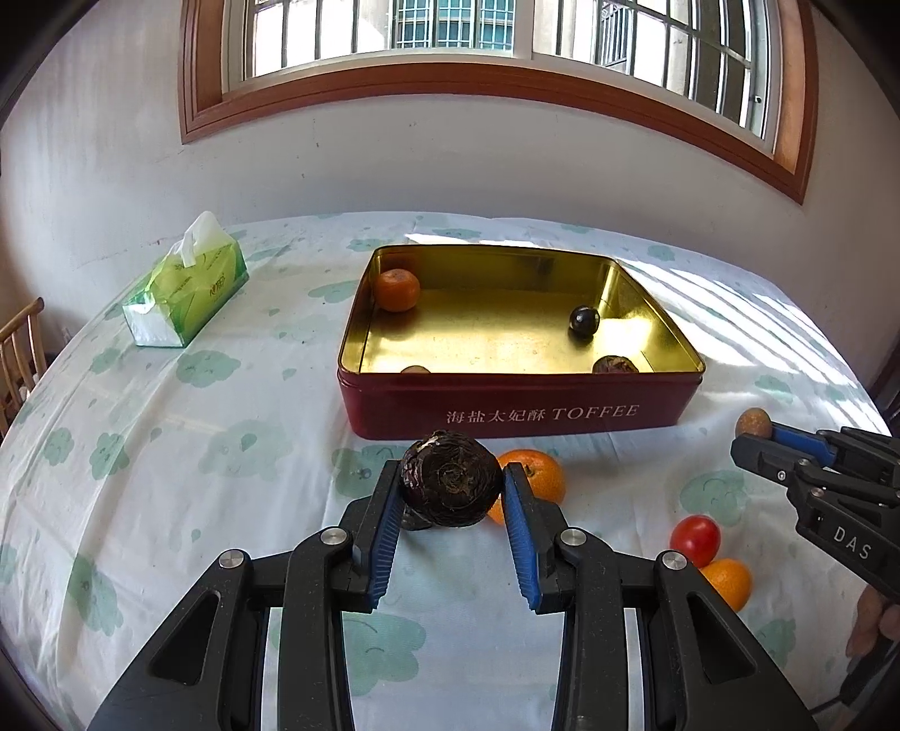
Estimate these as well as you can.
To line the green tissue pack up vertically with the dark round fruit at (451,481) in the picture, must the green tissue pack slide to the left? no
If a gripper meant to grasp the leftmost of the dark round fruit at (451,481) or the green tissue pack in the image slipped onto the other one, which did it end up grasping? the dark round fruit
